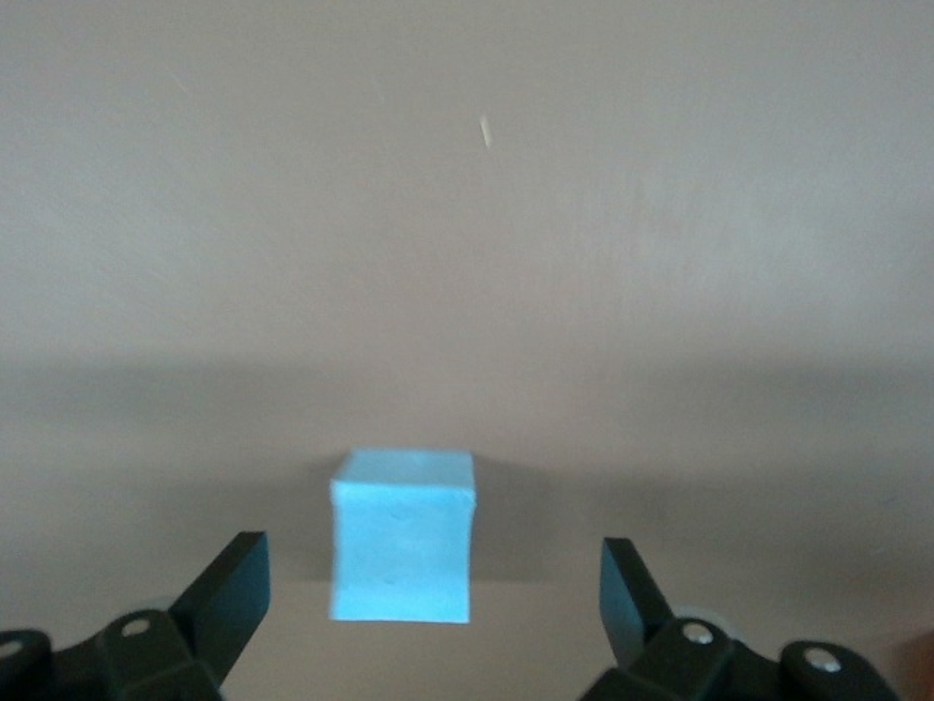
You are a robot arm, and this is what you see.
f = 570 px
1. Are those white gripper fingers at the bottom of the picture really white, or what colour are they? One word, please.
Black
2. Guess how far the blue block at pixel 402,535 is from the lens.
238 mm
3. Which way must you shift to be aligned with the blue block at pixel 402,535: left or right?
left
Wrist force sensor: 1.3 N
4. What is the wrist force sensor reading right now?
The wrist force sensor reads 1.3 N.
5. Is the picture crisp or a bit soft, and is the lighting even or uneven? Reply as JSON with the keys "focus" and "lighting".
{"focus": "a bit soft", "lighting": "uneven"}
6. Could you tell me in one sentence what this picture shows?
A light blue block sits on a plain greyish surface between the two fingers of a gripper.
